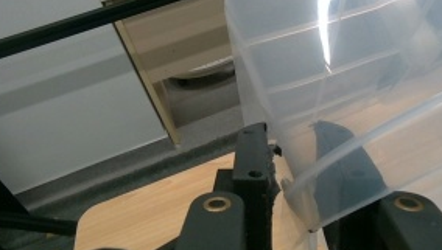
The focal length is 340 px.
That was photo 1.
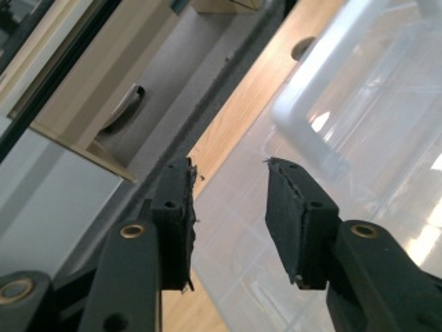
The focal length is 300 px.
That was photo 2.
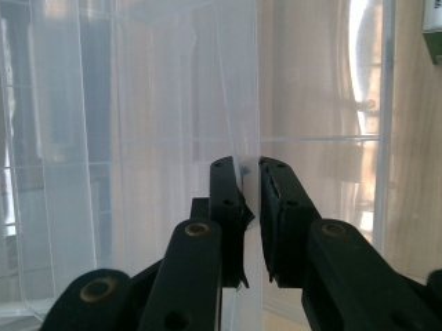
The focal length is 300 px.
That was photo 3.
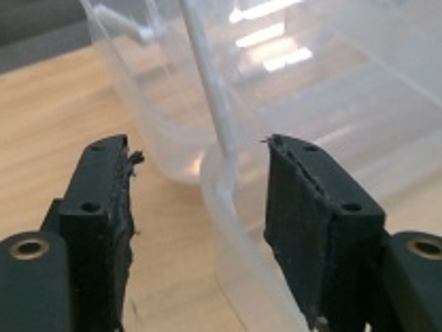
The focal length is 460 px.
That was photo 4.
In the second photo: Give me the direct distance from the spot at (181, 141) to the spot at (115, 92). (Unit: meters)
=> ~0.39 m
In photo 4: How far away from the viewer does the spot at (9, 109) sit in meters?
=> ~0.42 m
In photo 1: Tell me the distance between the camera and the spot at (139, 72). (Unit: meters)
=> ~1.35 m
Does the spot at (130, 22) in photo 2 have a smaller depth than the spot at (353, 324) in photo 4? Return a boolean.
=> false
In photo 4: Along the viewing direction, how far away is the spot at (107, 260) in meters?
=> ~0.07 m
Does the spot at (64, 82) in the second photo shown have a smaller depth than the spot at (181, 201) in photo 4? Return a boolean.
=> false
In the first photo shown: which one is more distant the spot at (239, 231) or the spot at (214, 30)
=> the spot at (214, 30)
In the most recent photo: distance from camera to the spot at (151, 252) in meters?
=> ~0.32 m
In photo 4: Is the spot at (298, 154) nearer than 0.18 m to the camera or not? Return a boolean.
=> true
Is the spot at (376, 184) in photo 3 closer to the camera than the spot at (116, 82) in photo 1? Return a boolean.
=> true
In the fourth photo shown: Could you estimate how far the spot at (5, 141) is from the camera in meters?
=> ~0.39 m
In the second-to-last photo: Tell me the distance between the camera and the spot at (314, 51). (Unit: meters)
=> ~0.26 m
